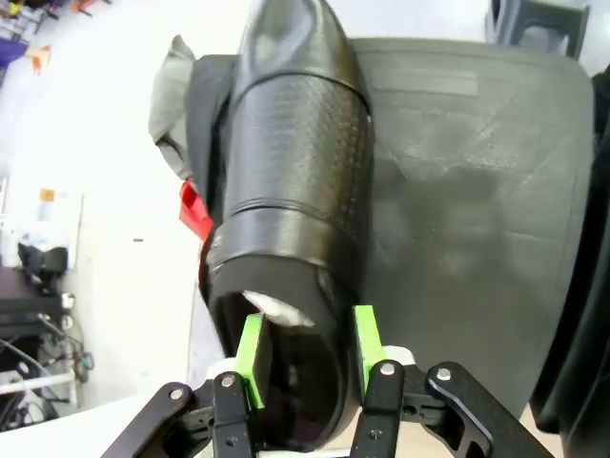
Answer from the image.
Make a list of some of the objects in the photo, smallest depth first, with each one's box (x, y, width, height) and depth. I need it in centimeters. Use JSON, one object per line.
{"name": "gray fabric", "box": [149, 35, 46, 144], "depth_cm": 66.3}
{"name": "gray plastic stool", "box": [485, 0, 105, 59], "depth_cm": 75.3}
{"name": "red fabric", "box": [179, 181, 35, 61], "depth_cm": 81.0}
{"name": "black electronic device", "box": [0, 267, 65, 72], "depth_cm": 173.0}

